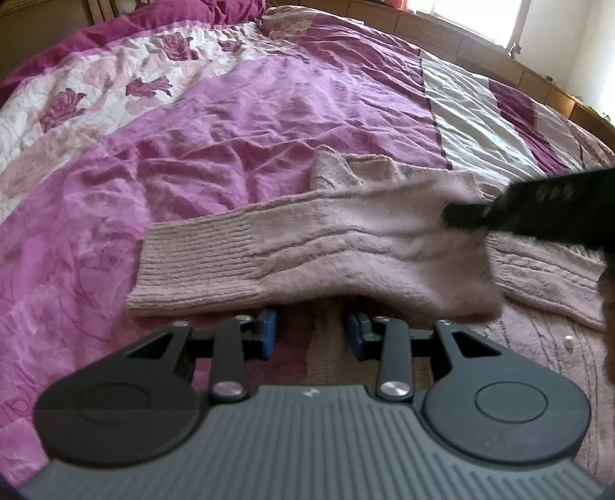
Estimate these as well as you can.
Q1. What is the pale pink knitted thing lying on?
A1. Purple and white floral bedding

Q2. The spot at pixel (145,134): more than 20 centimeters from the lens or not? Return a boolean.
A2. true

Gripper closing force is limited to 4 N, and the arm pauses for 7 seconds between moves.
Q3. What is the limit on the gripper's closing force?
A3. 4 N

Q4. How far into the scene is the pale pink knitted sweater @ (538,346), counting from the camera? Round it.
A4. The estimated depth of the pale pink knitted sweater @ (538,346) from the camera is 17 centimeters.

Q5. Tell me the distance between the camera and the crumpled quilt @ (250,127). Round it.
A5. The distance between the lens and the crumpled quilt @ (250,127) is 33 centimeters.

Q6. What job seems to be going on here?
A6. Folding or arranging a garment

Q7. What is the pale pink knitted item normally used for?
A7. It is worn on the body to keep warm.

